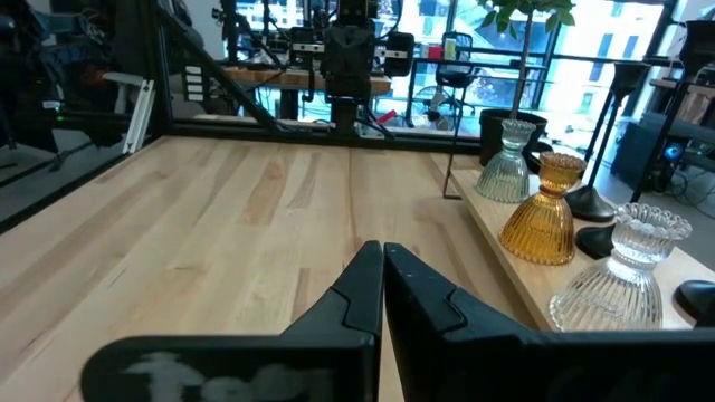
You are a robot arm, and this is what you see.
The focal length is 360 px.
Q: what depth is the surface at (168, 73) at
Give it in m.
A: 0.701 metres
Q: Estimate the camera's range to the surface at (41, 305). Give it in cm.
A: 30.1 centimetres
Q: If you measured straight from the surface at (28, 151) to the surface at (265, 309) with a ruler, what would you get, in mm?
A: 3624 millimetres
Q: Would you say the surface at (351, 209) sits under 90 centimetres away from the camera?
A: yes
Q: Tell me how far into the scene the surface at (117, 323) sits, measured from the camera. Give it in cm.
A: 29.1 centimetres
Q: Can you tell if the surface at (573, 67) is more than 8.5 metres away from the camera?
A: no
